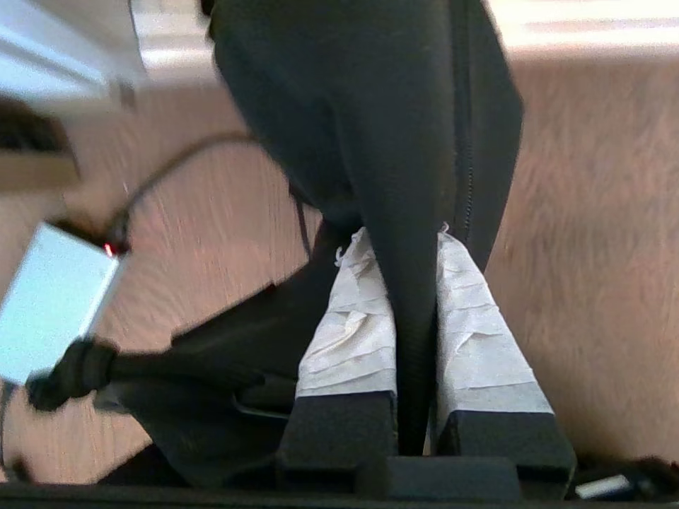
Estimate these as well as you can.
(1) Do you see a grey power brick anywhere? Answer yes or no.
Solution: yes
